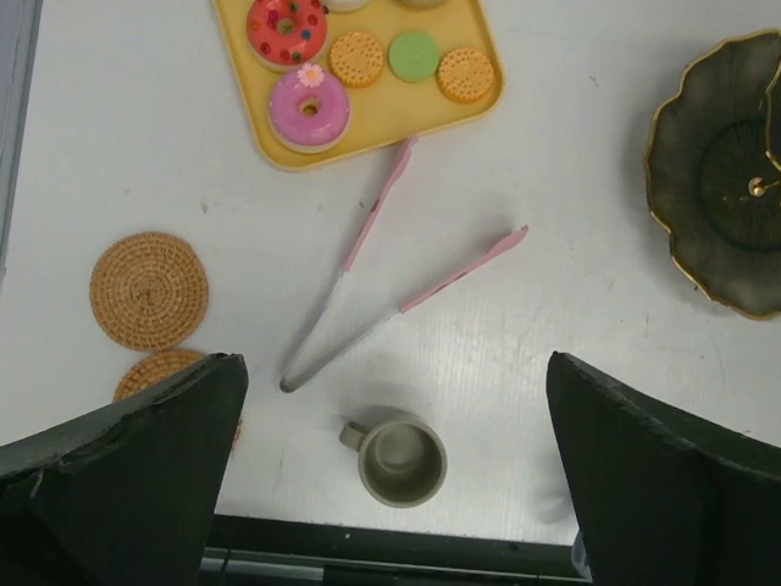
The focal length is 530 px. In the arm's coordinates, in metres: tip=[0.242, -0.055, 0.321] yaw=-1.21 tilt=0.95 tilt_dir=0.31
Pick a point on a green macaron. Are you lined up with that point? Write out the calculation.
Green macaron: pixel (414, 54)
Spot straight below the gripper: (375, 345)
Offset right in the image ≈ 0.031 m
Offset up in the image ≈ 0.250 m
Image right, in the arm's axes = (cos(yaw), sin(yaw)) = (cos(-1.21), sin(-1.21)) = (0.353, -0.936)
Image up, in the arm's axes = (-sin(yaw), cos(yaw)) = (0.936, 0.353)
Move = offset right * image right + offset up * image up = 0.031 * (0.353, -0.936) + 0.250 * (0.936, 0.353) = (0.245, 0.059) m
Goal = tip + move = (0.242, -0.055) + (0.245, 0.059) = (0.487, 0.004) m
Length of the move = sqrt(0.245^2 + 0.059^2) = 0.252 m
Lined up (within 0.02 m)? 0.252 >= 0.02, so no
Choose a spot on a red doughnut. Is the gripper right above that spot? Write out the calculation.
Red doughnut: pixel (288, 31)
Spot straight below the gripper: (375, 345)
Offset right in the image ≈ -0.075 m
Offset up in the image ≈ 0.265 m
Image right, in the arm's axes = (cos(yaw), sin(yaw)) = (cos(-1.21), sin(-1.21)) = (0.353, -0.936)
Image up, in the arm's axes = (-sin(yaw), cos(yaw)) = (0.936, 0.353)
Move = offset right * image right + offset up * image up = -0.075 * (0.353, -0.936) + 0.265 * (0.936, 0.353) = (0.222, 0.164) m
Goal = tip + move = (0.242, -0.055) + (0.222, 0.164) = (0.464, 0.109) m
Length of the move = sqrt(0.222^2 + 0.164^2) = 0.276 m
Lined up (within 0.02 m)? 0.276 >= 0.02, so no
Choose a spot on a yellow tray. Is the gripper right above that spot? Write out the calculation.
Yellow tray: pixel (399, 109)
Spot straight below the gripper: (375, 345)
Offset right in the image ≈ 0.019 m
Offset up in the image ≈ 0.204 m
Image right, in the arm's axes = (cos(yaw), sin(yaw)) = (cos(-1.21), sin(-1.21)) = (0.353, -0.936)
Image up, in the arm's axes = (-sin(yaw), cos(yaw)) = (0.936, 0.353)
Move = offset right * image right + offset up * image up = 0.019 * (0.353, -0.936) + 0.204 * (0.936, 0.353) = (0.198, 0.054) m
Goal = tip + move = (0.242, -0.055) + (0.198, 0.054) = (0.440, -0.001) m
Length of the move = sqrt(0.198^2 + 0.054^2) = 0.205 m
Lined up (within 0.02 m)? 0.205 >= 0.02, so no
